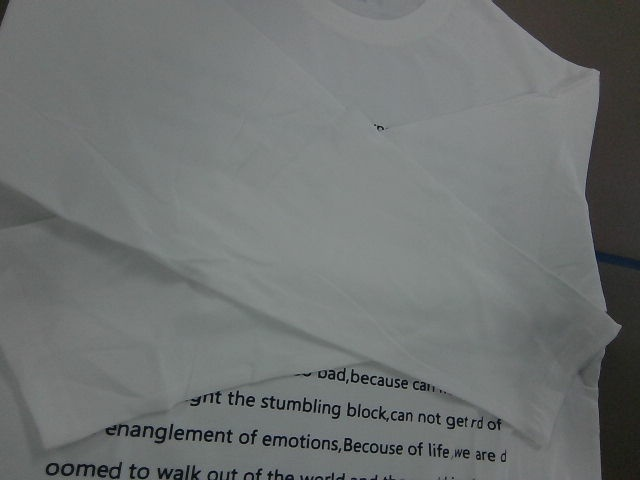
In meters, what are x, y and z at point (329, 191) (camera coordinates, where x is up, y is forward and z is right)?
(0.039, 0.354, 0.007)

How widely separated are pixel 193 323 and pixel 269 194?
105 mm

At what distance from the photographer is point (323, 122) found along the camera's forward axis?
0.37 meters

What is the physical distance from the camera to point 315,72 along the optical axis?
1.230 feet

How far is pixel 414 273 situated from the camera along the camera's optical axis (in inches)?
14.30

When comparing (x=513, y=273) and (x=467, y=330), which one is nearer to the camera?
(x=467, y=330)

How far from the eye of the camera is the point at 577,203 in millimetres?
444

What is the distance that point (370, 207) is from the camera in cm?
36.4

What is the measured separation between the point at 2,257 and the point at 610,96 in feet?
1.91

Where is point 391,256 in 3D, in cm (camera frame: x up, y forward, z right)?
(-1.1, 36.0, 5.5)

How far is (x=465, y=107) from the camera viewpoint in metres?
0.42

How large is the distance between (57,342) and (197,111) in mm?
176

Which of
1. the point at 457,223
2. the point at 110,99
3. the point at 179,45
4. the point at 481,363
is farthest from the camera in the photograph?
the point at 457,223

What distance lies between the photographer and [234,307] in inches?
12.13

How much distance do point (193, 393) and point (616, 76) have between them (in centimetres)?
54.9

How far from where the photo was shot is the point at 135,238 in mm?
296

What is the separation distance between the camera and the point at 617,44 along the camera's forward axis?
535 mm

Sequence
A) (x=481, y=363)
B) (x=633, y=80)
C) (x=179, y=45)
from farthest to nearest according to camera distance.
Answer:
(x=633, y=80), (x=481, y=363), (x=179, y=45)

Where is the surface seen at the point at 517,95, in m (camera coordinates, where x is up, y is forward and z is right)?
(0.144, 0.454, 0.193)

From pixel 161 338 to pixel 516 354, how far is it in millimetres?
276

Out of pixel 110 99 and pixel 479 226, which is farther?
pixel 479 226

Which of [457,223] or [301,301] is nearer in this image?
[301,301]

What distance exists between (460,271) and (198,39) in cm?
27.1
